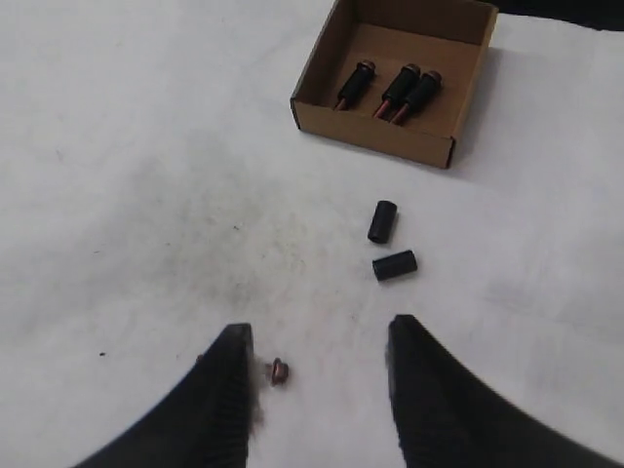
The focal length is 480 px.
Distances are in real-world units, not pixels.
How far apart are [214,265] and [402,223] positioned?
16.2cm

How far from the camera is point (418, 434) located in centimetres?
9.4

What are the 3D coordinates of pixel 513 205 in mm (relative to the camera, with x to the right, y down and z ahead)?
(165, -7, 403)

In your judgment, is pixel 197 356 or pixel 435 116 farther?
pixel 435 116

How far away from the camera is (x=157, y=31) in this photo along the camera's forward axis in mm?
517

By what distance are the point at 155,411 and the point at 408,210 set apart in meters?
0.35

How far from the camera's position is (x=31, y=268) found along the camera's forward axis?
422 mm

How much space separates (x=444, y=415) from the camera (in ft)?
0.25

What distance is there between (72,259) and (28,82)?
21.6cm

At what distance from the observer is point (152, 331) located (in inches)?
15.36

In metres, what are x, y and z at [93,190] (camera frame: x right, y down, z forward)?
(-0.206, -0.022, 0.447)

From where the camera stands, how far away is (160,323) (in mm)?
392

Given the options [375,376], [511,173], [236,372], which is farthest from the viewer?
[511,173]

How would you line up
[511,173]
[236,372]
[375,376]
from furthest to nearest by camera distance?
1. [511,173]
2. [375,376]
3. [236,372]

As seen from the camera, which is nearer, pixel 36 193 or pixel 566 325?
pixel 566 325

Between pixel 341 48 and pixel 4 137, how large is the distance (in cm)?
34.7

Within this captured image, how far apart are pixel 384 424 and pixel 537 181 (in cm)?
23.4

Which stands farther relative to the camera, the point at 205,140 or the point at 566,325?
the point at 205,140

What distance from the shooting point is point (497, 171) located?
0.42 m

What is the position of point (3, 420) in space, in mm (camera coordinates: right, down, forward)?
(-243, 161, 374)

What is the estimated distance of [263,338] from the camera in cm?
37.9

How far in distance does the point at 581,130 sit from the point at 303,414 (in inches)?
13.16

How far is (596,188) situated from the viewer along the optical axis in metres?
0.40
